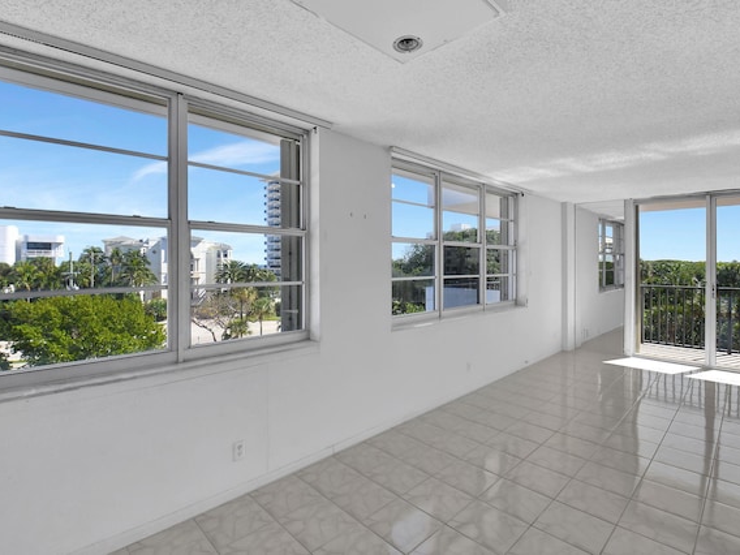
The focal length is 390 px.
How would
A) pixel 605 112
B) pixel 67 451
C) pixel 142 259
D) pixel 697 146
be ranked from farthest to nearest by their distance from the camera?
1. pixel 697 146
2. pixel 605 112
3. pixel 142 259
4. pixel 67 451

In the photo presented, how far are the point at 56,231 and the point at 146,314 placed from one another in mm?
613

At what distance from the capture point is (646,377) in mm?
5005

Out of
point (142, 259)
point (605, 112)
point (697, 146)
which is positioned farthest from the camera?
point (697, 146)

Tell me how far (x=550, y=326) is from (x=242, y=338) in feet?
16.7

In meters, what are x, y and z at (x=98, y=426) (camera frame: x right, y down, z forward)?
(-1.36, 0.75, 1.91)

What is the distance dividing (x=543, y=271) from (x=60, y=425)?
19.3 ft

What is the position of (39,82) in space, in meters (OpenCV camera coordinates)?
(-1.69, -1.00, 1.95)

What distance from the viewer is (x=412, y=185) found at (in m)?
4.04

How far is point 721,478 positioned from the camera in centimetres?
264

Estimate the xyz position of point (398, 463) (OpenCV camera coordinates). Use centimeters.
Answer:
(20, 136, 283)

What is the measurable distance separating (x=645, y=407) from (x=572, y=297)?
9.17 ft

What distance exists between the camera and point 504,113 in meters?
2.73

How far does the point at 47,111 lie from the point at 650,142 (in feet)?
13.9

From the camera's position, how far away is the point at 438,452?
2990mm

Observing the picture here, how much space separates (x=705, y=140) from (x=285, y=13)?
11.5ft

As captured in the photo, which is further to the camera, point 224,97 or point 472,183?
point 472,183

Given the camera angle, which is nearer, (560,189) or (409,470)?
(409,470)

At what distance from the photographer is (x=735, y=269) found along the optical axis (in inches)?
214

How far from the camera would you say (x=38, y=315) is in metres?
1.89

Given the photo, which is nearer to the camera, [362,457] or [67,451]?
[67,451]

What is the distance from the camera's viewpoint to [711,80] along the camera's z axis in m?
2.22

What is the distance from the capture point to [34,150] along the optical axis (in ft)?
6.15
